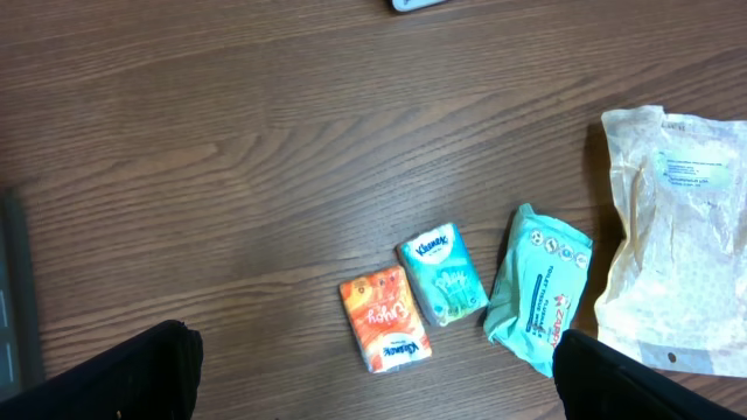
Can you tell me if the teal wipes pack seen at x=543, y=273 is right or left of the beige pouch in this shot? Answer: Left.
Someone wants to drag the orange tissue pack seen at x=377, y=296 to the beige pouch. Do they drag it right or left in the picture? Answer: Right.
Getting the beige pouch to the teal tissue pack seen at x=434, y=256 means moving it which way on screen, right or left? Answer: Left.
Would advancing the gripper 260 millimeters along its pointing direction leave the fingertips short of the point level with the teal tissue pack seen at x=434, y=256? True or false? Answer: False.
